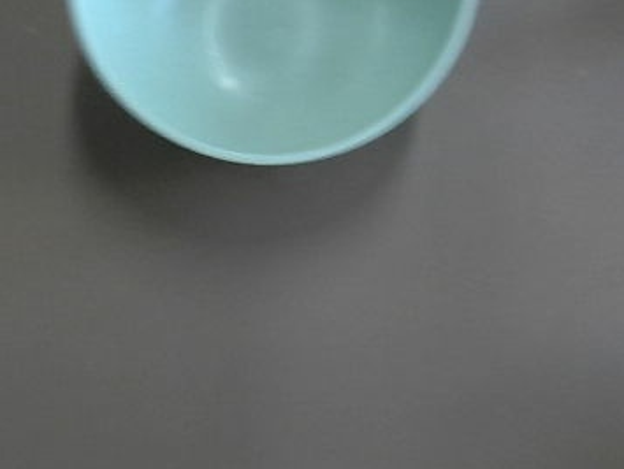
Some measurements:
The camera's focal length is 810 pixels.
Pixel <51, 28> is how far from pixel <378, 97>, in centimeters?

I get 13.5 cm.

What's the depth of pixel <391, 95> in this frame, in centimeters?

Estimated at 28.7 cm.

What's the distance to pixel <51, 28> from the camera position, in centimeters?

Roughly 32.9 cm from the viewpoint.

